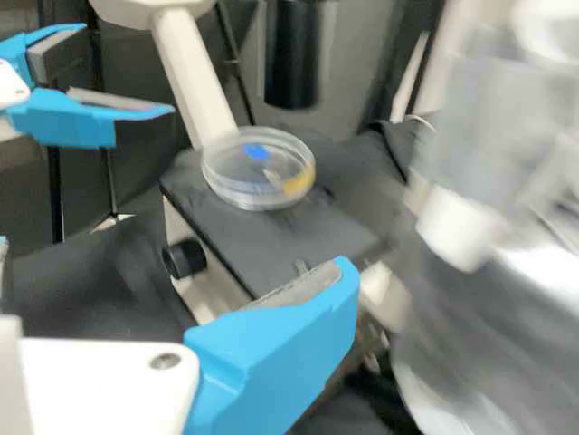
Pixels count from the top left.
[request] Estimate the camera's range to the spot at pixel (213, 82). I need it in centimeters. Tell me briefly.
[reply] In camera coordinates, the spot at pixel (213, 82) has a depth of 41.1 centimeters.
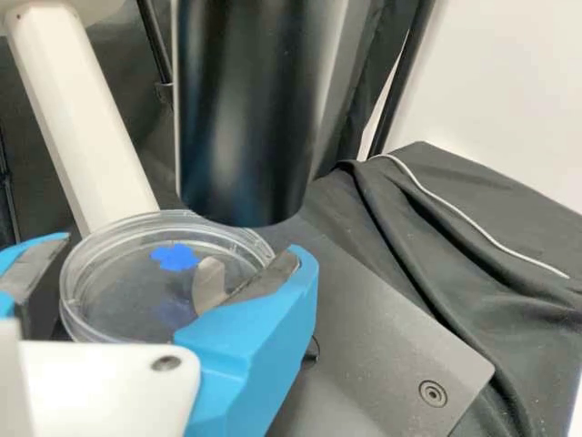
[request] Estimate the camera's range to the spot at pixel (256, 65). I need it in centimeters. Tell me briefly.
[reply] In camera coordinates, the spot at pixel (256, 65) has a depth of 9.8 centimeters.
